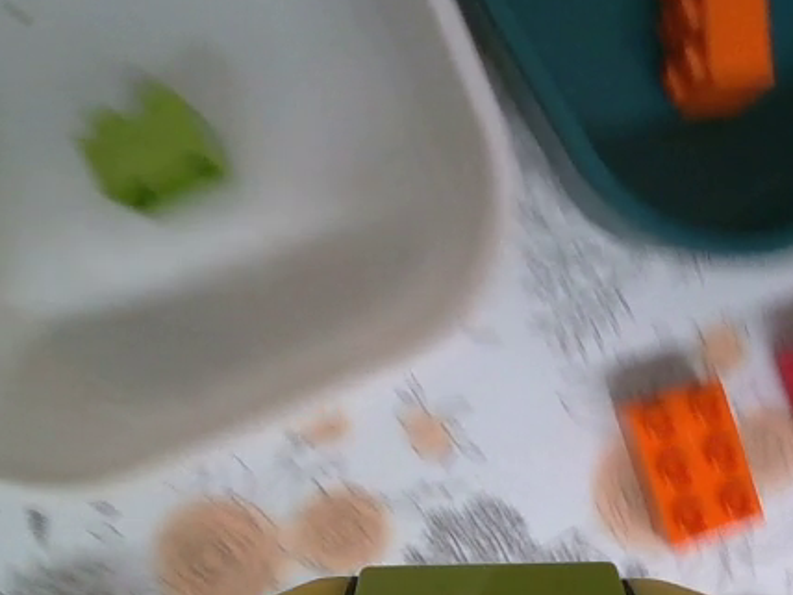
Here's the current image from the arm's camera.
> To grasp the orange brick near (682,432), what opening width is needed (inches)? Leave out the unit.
1.3
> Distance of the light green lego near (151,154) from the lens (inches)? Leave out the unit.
7.9
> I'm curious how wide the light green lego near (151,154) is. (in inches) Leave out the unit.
1.3
